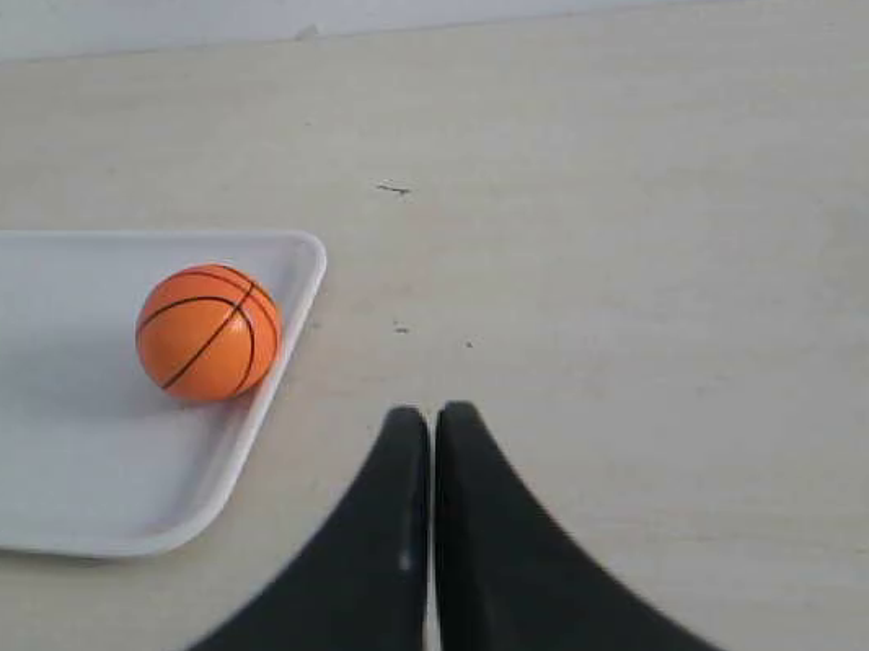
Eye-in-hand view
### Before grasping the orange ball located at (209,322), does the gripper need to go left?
Yes

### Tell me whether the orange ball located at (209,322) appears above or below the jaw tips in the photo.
Above

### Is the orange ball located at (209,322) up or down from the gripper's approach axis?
Down

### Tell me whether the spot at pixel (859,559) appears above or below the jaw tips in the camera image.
Below

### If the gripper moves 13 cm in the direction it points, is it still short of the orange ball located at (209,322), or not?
Yes

